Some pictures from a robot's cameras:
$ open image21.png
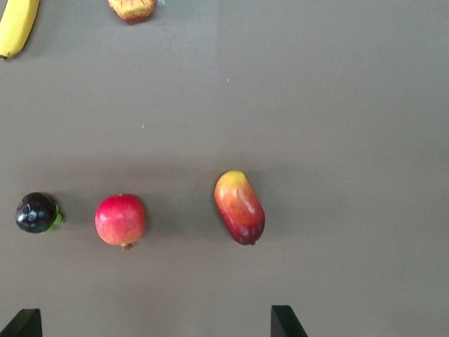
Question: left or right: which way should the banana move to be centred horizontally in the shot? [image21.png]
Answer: right

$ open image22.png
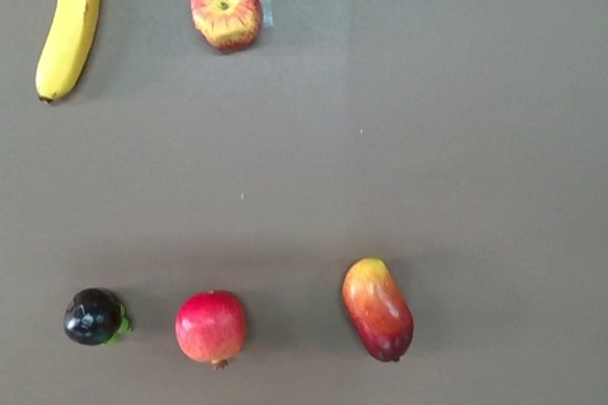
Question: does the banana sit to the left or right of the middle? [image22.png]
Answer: left

